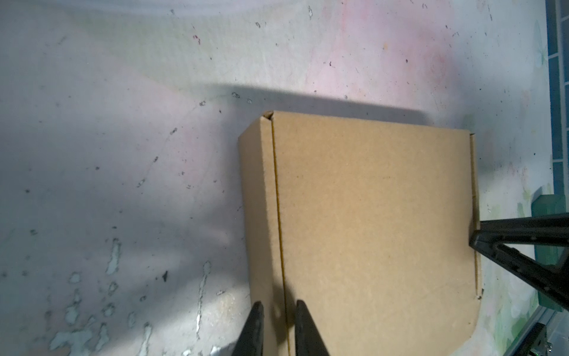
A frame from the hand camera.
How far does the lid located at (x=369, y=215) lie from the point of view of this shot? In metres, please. Approximately 0.123 metres.
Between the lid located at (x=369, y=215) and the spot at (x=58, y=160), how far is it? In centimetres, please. Approximately 16.3 centimetres.
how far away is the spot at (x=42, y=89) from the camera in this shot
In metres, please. Approximately 0.090 metres.
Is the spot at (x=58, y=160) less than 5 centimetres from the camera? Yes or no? No.
